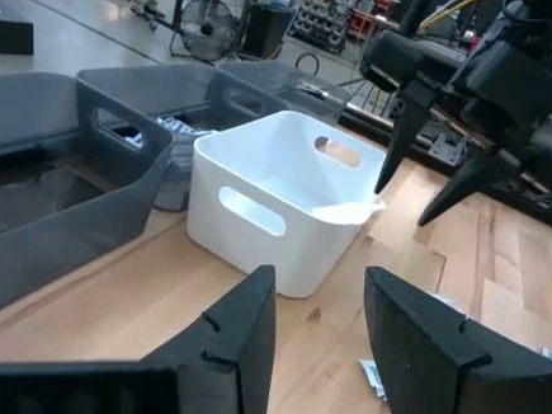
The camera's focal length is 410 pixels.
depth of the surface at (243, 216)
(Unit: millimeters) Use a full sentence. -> Measured from the camera, the surface at (243, 216) is 305 millimeters away.
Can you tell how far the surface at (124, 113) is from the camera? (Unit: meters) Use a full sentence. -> The distance between the lens and the surface at (124, 113) is 0.329 meters.
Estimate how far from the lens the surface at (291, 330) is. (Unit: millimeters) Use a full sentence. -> Measured from the camera, the surface at (291, 330) is 295 millimeters away.
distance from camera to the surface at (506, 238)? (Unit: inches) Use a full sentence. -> From where the picture was taken, the surface at (506, 238) is about 21.3 inches away.
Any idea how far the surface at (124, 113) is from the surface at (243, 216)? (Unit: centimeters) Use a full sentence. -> A straight line from the surface at (124, 113) to the surface at (243, 216) would be 12.8 centimeters long.
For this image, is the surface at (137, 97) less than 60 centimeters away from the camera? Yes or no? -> yes
